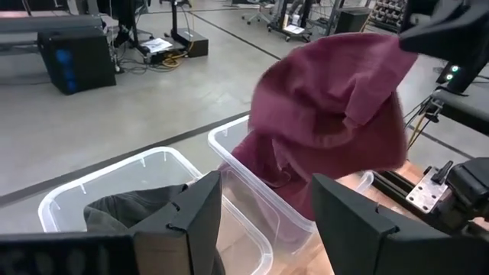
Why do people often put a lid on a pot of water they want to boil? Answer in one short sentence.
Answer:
A lid traps heat and steam, so the water boils sooner.
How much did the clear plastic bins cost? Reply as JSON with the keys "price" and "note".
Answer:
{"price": null, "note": "The photo can't show what the bins cost."}
How far must the jaws travel forward to reach the level of the spot at (x=134, y=206)? No need to be exact.
Answer:
Approximately 22cm.
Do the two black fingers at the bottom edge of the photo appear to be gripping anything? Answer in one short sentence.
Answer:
No, the two black fingers at the bottom edge don't appear to be gripping anything.
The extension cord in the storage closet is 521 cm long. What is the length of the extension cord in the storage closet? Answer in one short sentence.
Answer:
The extension cord is 521 cm long.
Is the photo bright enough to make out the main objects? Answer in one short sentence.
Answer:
Yes, the scene is lit well enough to make out the main objects.
Which direction and how far sideways to align the fingertips with the spot at (x=134, y=206)? No need to be exact.
Answer:
18cm to the left.
